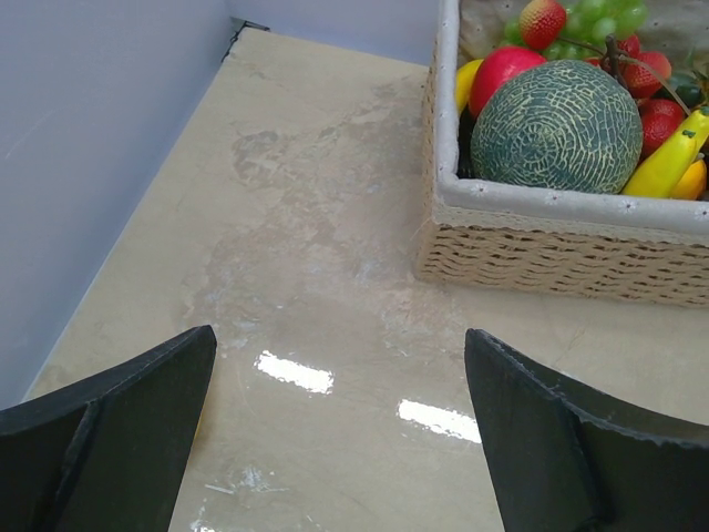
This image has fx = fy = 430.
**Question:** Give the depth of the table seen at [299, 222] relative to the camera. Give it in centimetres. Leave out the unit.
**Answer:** 47.5

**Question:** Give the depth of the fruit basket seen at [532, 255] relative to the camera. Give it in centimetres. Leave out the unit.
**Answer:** 36.4

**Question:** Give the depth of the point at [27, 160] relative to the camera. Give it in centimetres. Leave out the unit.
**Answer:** 37.3

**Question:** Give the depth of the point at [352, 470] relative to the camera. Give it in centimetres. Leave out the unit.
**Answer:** 37.8

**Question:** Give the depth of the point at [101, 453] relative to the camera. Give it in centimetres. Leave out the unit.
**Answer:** 8.4

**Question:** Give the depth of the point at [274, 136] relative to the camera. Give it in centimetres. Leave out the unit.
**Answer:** 52.1

